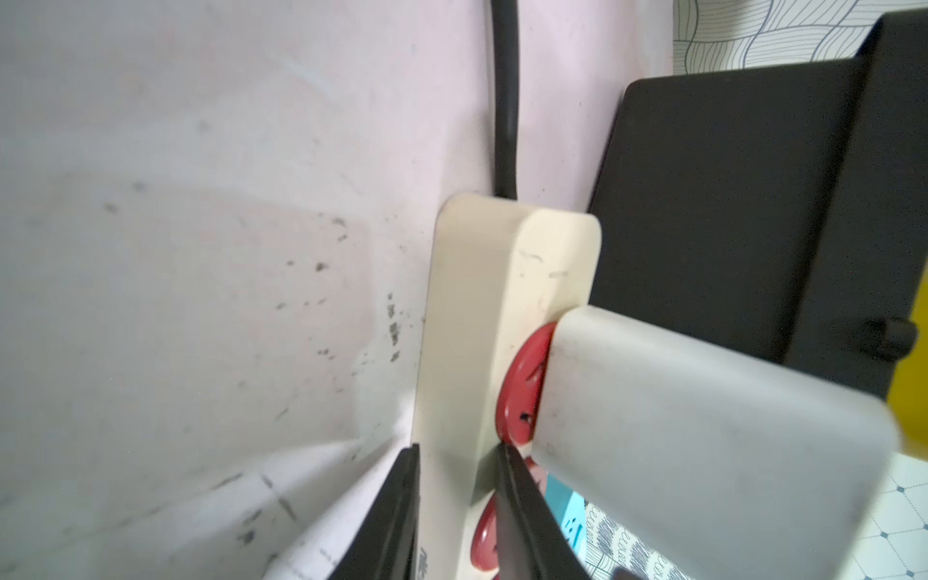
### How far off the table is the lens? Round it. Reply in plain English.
The lens's height over the table is 0.06 meters.

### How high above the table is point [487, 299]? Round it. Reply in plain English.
Relative to the table, the height of point [487, 299] is 0.02 meters.

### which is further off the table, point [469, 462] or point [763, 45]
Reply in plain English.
The one that's higher is point [763, 45].

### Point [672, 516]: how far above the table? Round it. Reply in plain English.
Measured up from the table, point [672, 516] is at 0.07 meters.

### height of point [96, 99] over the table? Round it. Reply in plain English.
Relative to the table, the height of point [96, 99] is 0.00 meters.

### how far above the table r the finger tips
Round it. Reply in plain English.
The fingertips are 0.02 meters off the table.

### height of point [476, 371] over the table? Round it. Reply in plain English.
Relative to the table, the height of point [476, 371] is 0.02 meters.

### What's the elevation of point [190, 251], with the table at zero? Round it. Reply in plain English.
Point [190, 251] is 0.00 meters above the table.

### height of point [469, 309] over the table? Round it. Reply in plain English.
Relative to the table, the height of point [469, 309] is 0.02 meters.

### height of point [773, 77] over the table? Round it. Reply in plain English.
Measured up from the table, point [773, 77] is at 0.07 meters.

